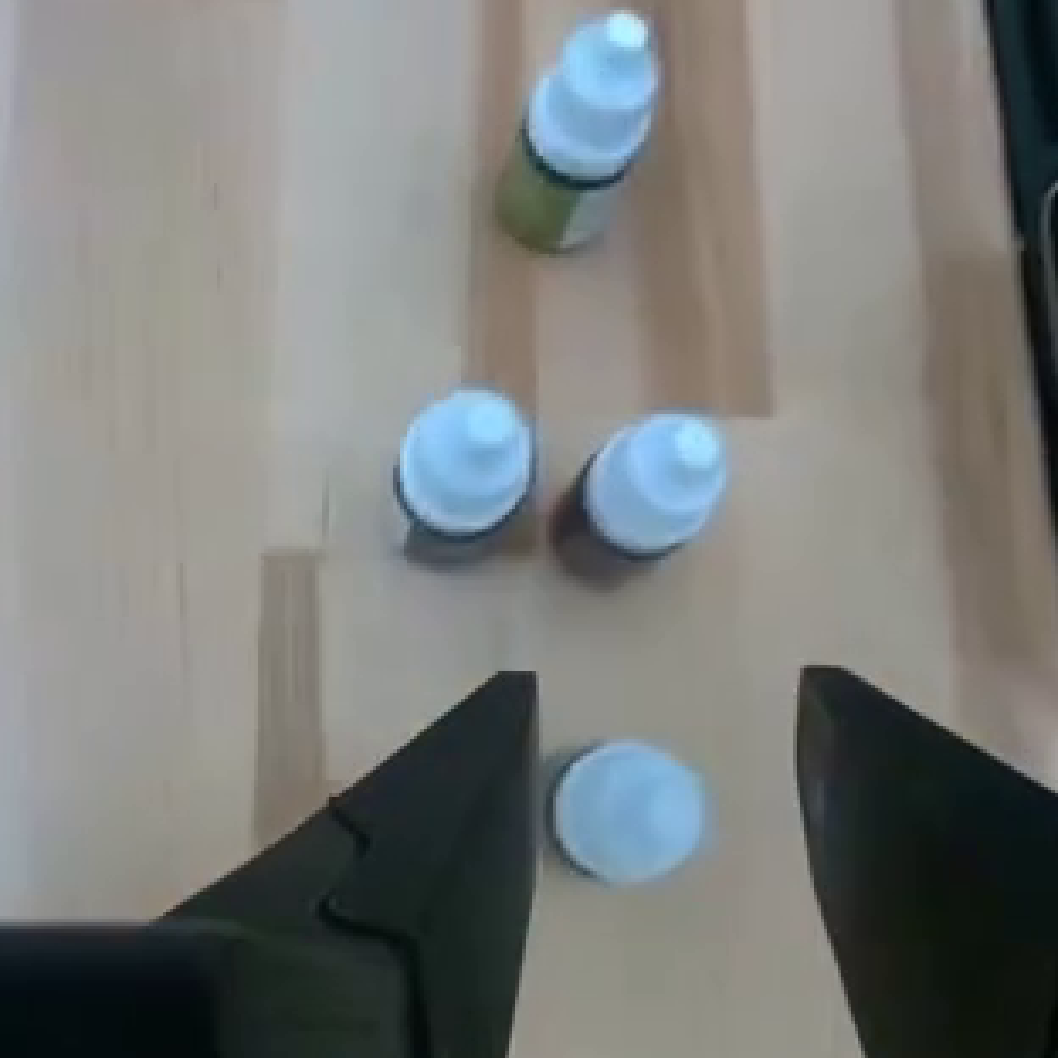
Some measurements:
### With y growing downward, would a filter keeping objects whose y is greater than the y of the small white-capped bottle at (588, 113) keep the tiny white-capped bottle at (469, 459)?
yes

### Sliding a ruler held flat across the picture from its top edge downward, which of the small white-capped bottle at (588, 113) or the tiny white-capped bottle at (469, 459) does the ruler reach first?
the small white-capped bottle

